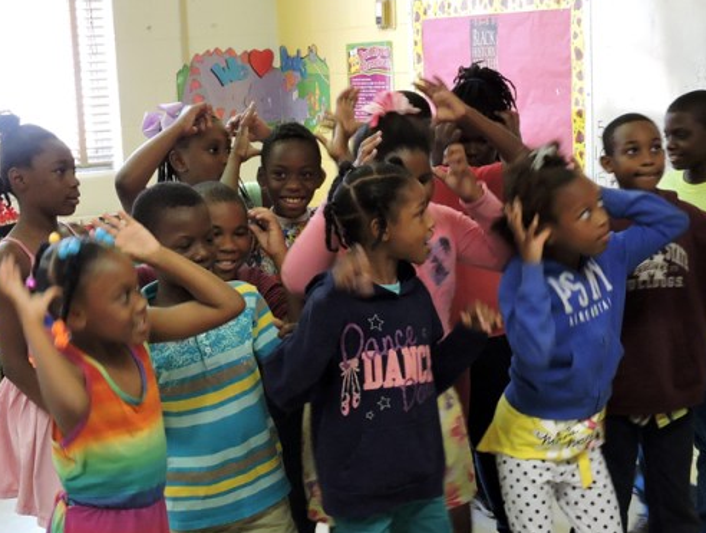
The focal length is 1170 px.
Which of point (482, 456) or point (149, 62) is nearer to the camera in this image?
point (482, 456)

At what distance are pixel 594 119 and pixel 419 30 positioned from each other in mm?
1189

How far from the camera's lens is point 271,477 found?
7.53 ft

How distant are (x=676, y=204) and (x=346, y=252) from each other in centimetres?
83

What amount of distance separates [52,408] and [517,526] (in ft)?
3.56

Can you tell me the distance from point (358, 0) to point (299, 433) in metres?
3.32

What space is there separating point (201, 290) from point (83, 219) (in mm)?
4017

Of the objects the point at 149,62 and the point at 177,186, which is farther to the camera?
the point at 149,62

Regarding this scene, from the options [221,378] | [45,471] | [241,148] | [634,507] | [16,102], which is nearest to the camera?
[221,378]

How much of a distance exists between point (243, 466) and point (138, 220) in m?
0.51

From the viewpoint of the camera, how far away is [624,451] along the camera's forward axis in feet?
8.60

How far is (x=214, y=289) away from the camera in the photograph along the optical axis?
6.84ft

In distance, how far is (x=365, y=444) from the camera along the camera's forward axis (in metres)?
2.20

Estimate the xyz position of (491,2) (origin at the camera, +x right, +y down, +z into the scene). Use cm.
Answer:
(54, -102, 452)

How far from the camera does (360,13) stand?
5457 mm

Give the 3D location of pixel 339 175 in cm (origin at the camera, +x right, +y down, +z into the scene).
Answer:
(-3, -19, 245)

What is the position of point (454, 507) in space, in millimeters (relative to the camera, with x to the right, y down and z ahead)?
(225, 535, 2590)

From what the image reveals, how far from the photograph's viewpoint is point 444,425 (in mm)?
2487

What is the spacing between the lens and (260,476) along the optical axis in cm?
227

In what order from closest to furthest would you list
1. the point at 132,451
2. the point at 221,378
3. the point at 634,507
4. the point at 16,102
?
the point at 132,451, the point at 221,378, the point at 634,507, the point at 16,102

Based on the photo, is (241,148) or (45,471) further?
(241,148)

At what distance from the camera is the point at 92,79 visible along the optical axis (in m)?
6.17

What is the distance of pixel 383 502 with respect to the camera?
2.21m
